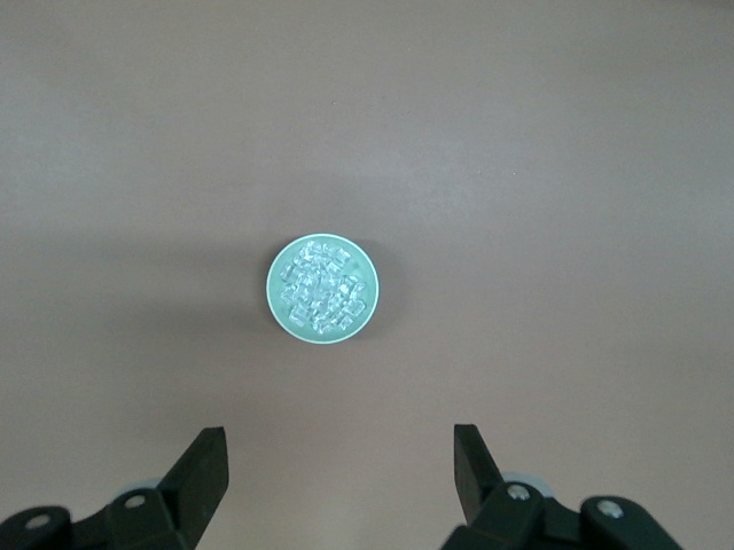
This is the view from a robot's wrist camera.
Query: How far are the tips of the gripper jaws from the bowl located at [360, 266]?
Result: 0.409 meters away.
